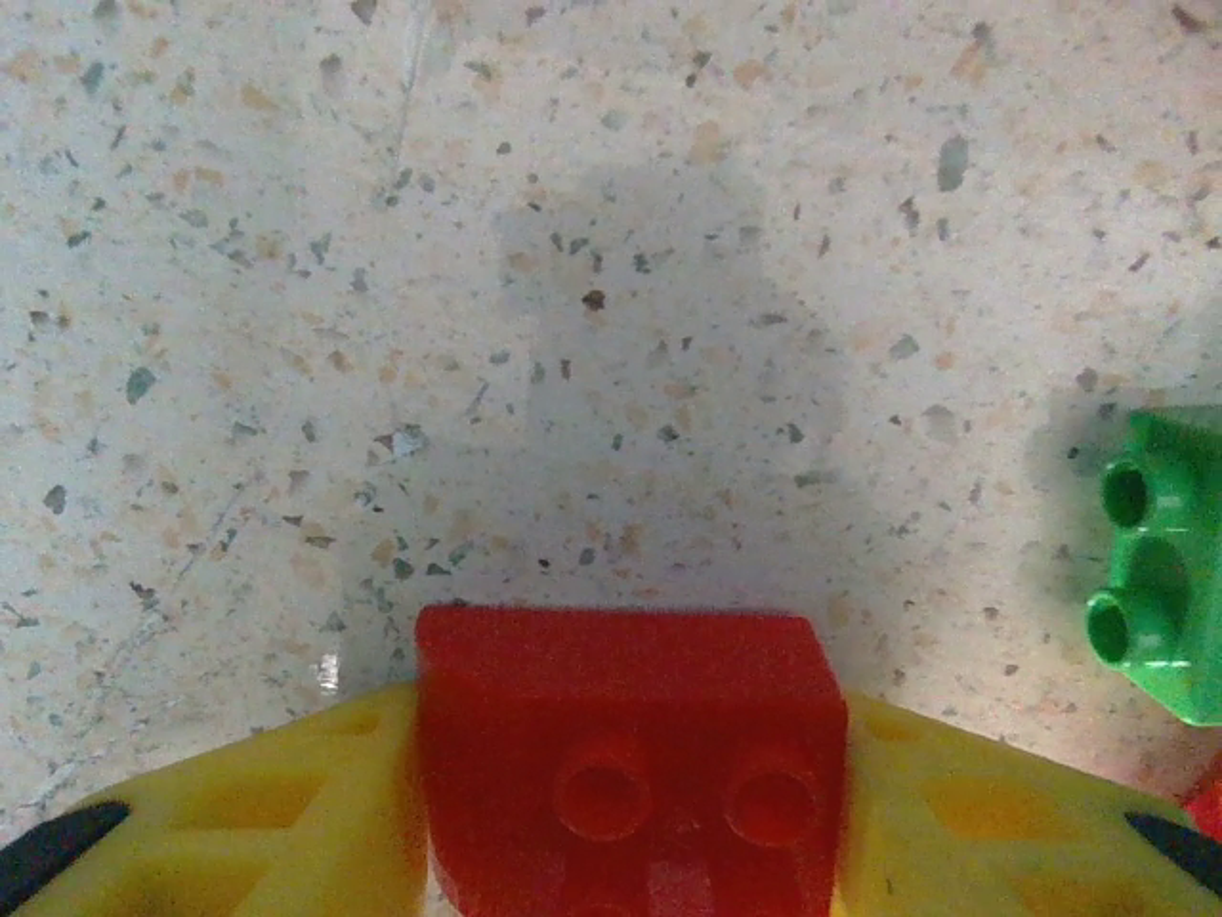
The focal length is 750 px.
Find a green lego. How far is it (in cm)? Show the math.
Location: (1156, 619)
Endpoints: (1154, 411), (1154, 698)
Apparent span = 698 - 411 = 287 px
True span ≈ 3.2 cm
Depth = focal length · true span / apparent span = 750 · 3.2 / 287 = 8.4 cm
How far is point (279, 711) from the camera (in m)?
0.096
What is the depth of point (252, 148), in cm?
8.0
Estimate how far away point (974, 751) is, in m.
0.073
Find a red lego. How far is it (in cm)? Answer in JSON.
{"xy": [625, 763], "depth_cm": 7.3}
